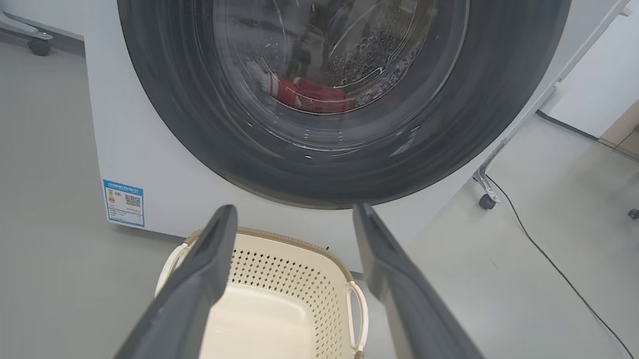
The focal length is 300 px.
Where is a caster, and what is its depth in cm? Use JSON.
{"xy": [38, 44], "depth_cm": 88.6}
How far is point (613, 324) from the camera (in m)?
0.808
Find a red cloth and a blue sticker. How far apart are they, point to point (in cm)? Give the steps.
Red cloth: at (318, 98), depth ≈ 46.3 cm
Blue sticker: at (124, 197), depth ≈ 48.8 cm
Difference across the image ≈ 35.5 cm
Depth difference = 48.8 - 46.3 = 2.5 cm
Distance = sqrt(difference across the image^2 + depth difference^2) = sqrt(35.5^2 + 2.5^2) = 35.6 cm
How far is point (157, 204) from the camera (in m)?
0.495
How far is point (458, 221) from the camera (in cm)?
95.6
